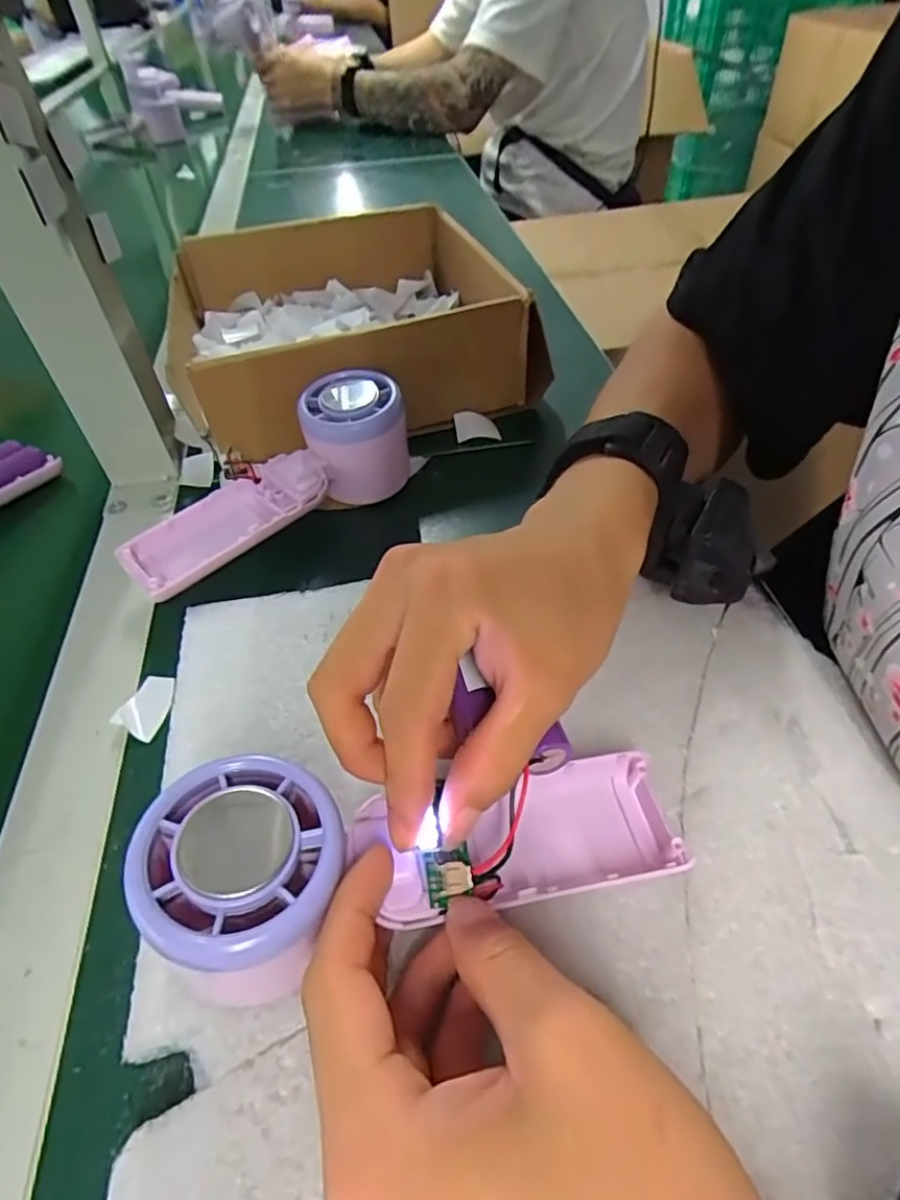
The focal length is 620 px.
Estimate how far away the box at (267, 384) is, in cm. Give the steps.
Edge pixels: (165, 364), (531, 297)
True size ~ 26.5 cm
Apparent size = sqrt((531 - 165)**2 + (364 - 297)**2) = 372 px
Distance from the camera = focal length * true size / apparent size = 620 * 26.5 / 372 = 44.2 cm
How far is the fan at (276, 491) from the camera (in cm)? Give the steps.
Edge pixels: (117, 552), (406, 417)
True size ~ 17.2 cm
Apparent size = sqrt((406 - 117)**2 + (552 - 417)**2) = 319 px
Distance from the camera = focal length * true size / apparent size = 620 * 17.2 / 319 = 33.4 cm
